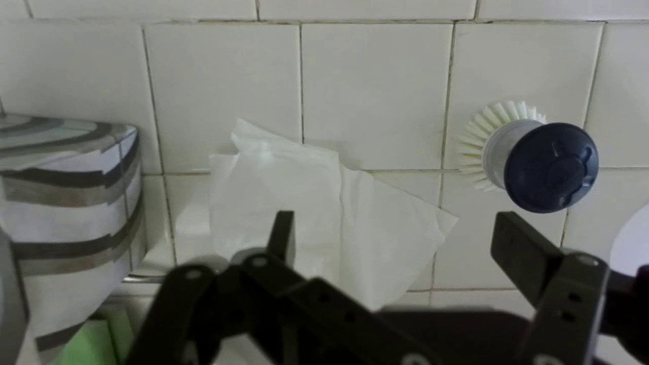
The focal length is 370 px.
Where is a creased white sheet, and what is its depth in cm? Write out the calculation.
Pixel: (279, 203)
Endpoints: (211, 181), (432, 258)
Span in the image = sqrt((432 - 211)^2 + (258 - 181)^2) = 234 px
Actual span: about 19.8 cm
Distance = focal length * actual span / span in the image = 370 * 19.8 / 234 = 31.3 cm
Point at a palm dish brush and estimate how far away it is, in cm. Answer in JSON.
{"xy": [553, 168], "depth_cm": 22.2}
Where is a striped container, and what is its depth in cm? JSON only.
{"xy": [70, 203], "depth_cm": 20.7}
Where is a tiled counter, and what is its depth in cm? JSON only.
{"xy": [377, 91], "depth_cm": 28.0}
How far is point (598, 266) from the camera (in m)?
0.112
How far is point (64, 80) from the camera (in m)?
0.271
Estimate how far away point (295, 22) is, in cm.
26.3
